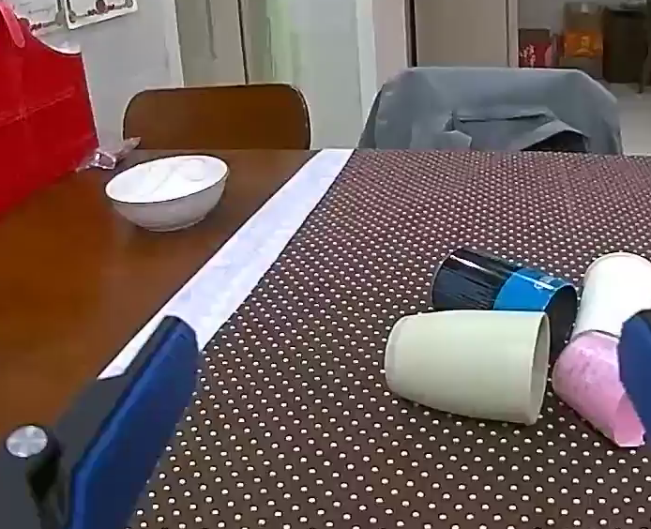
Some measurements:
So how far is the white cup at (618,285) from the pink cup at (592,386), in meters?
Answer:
0.107
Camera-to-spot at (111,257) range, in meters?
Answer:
0.675
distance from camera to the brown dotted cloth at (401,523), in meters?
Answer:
0.327
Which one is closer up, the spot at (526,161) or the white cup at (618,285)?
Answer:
white cup at (618,285)
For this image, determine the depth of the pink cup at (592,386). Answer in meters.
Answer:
0.344
